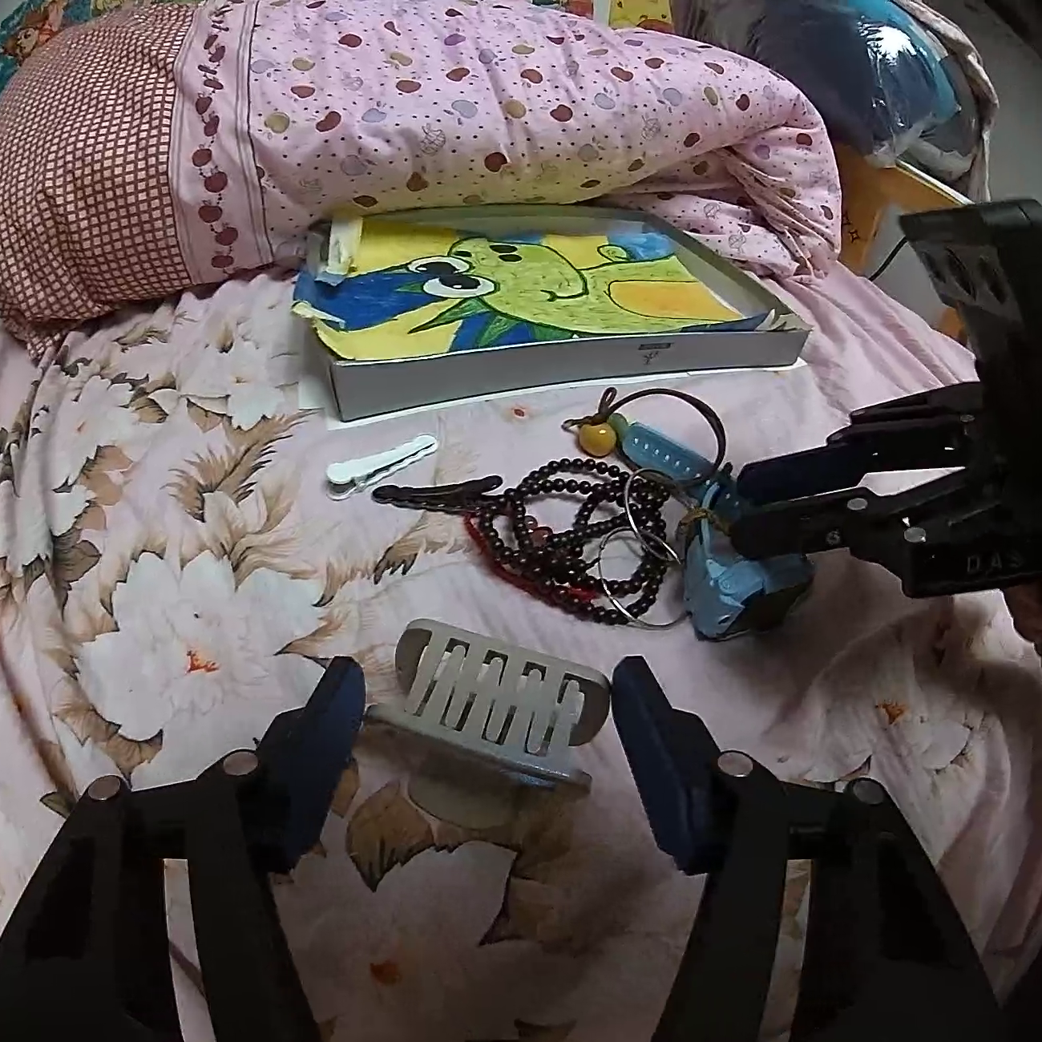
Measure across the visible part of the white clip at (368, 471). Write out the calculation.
Real size ≈ 5.2 cm
Edge pixels: (326, 485), (436, 450)
Size in the image = √((436 − 326)² + (485 − 450)²) = 115 px
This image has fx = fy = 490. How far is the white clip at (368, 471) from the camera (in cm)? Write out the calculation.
Depth = focal length × real size ÷ size in the image = 490 × 5.2 ÷ 115 = 22.2 cm
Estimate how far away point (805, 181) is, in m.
0.328
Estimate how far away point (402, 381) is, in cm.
22.9
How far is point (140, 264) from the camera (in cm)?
27.4
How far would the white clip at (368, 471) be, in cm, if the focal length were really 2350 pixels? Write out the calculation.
Depth = focal length × real size ÷ size in the image = 2350 × 5.2 ÷ 115 = 106.3 cm
